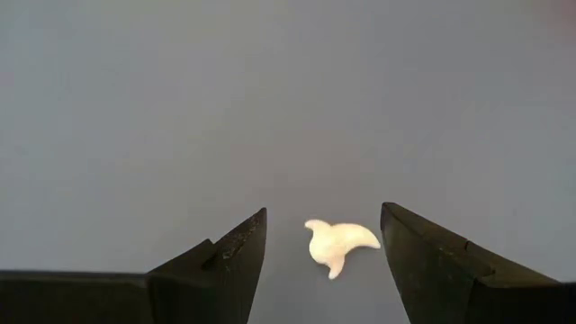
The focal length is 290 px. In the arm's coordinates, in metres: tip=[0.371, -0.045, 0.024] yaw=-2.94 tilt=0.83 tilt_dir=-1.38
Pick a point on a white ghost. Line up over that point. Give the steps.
White ghost: at (339, 245)
Where the gripper would land: (312, 231)
Gap right in the picture ≈ 0.012 m
Gap up in the picture ≈ -0.007 m
Picture right, in the arm's axes = (cos(yaw), sin(yaw)) = (cos(-2.94), sin(-2.94)) = (-0.980, -0.200)
Picture up, in the arm's axes = (-sin(yaw), cos(yaw)) = (0.200, -0.980)
Move = gap right × picture right + gap up × picture up = 0.012 × (-0.980, -0.200) + (-0.007) × (0.200, -0.980) = (-0.013, 0.004) m
New position = tip + move = (0.371, -0.045) + (-0.013, 0.004) = (0.358, -0.041) m
Distance to move = √((-0.013)² + 0.004²) = 0.014 m
Lined up already (within 0.02 m)? 0.014 < 0.02, so yes
